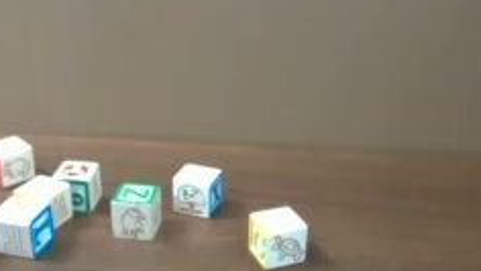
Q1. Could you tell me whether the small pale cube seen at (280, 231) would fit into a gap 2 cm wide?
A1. no

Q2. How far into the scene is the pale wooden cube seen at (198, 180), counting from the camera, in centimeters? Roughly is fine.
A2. 50 cm

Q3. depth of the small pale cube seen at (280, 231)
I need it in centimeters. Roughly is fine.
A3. 44 cm

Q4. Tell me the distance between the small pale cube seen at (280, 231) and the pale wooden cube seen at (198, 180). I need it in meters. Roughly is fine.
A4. 0.09 m

